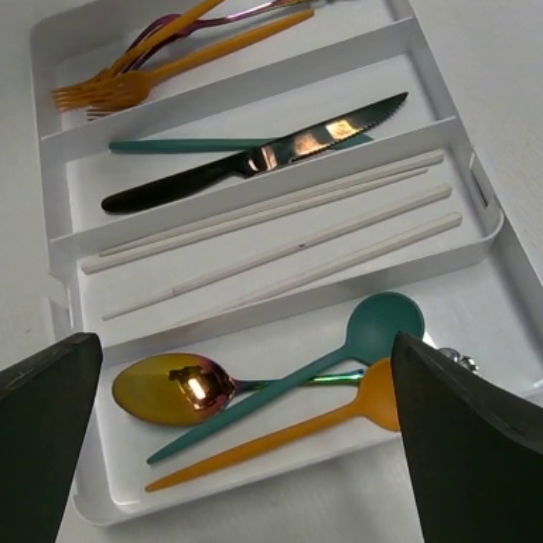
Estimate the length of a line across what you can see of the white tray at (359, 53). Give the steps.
Physical size: about 26.9 cm
Opposite edges: (56, 277), (471, 145)
Size in the image = sqrt((471 - 56)^2 + (277 - 145)^2) = 435 px
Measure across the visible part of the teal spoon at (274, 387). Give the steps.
Physical size: about 17.8 cm
Opposite edges: (149, 462), (416, 304)
Size in the image = sqrt((416 - 149)^2 + (462 - 304)^2) = 310 px
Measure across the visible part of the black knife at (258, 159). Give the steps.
Physical size: about 20.3 cm
Opposite edges: (110, 211), (395, 111)
Size in the image = sqrt((395 - 110)^2 + (211 - 111)^2) = 302 px
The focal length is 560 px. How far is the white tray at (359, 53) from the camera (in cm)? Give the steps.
Depth = focal length * physical size / size in the image = 560 * 26.9 / 435 = 34.6 cm
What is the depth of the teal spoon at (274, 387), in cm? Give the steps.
Depth = focal length * physical size / size in the image = 560 * 17.8 / 310 = 32.2 cm
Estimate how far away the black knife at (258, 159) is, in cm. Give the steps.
Depth = focal length * physical size / size in the image = 560 * 20.3 / 302 = 37.6 cm
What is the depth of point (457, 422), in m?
0.101
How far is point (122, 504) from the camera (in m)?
0.321
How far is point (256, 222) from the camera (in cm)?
35.9
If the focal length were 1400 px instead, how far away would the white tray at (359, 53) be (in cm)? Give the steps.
Depth = focal length * physical size / size in the image = 1400 * 26.9 / 435 = 86.6 cm
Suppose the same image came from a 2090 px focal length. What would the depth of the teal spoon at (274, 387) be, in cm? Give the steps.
Depth = focal length * physical size / size in the image = 2090 * 17.8 / 310 = 120.0 cm
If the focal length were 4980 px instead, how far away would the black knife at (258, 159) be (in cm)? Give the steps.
Depth = focal length * physical size / size in the image = 4980 * 20.3 / 302 = 334.7 cm
